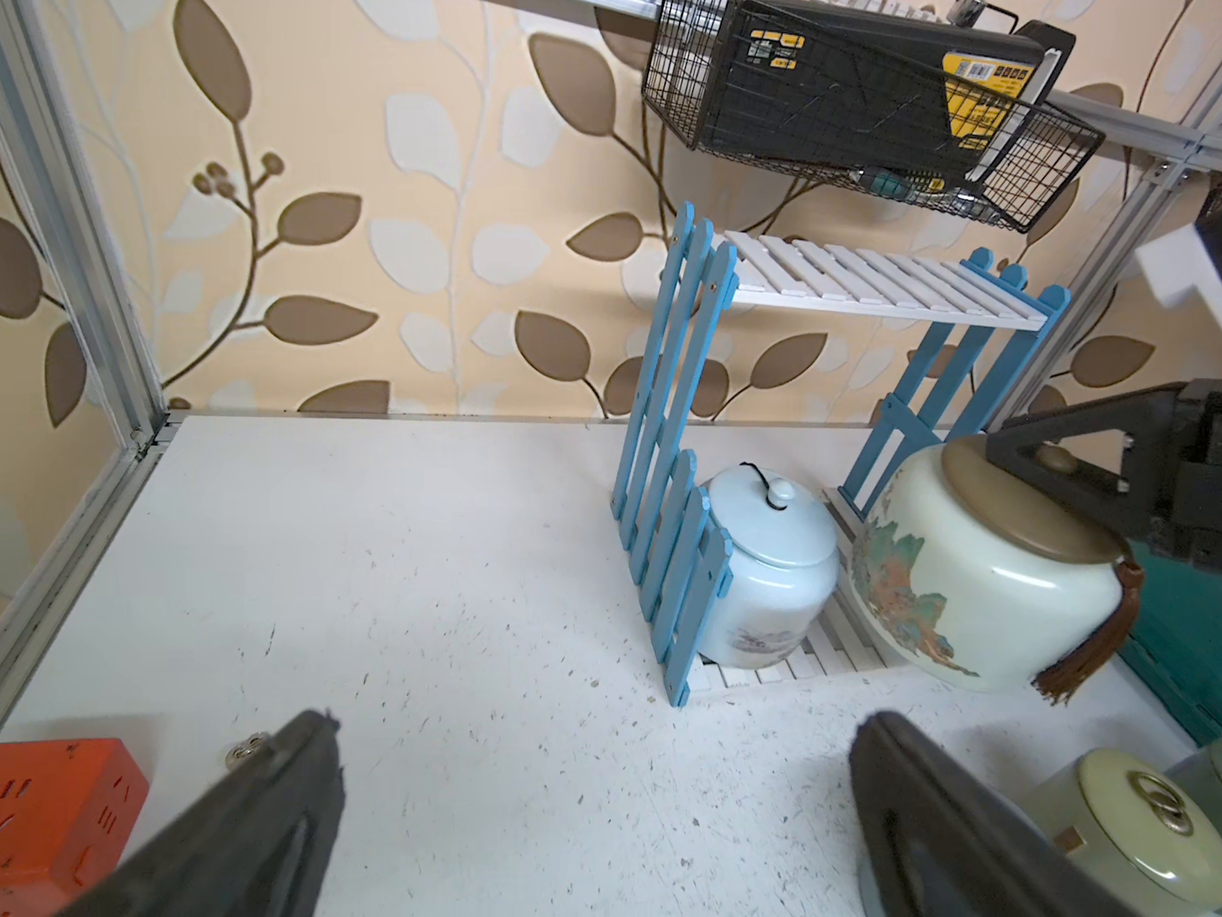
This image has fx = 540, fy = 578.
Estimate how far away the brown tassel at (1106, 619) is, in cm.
33.0
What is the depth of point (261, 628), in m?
0.397
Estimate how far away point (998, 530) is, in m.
0.300
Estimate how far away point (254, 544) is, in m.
0.451
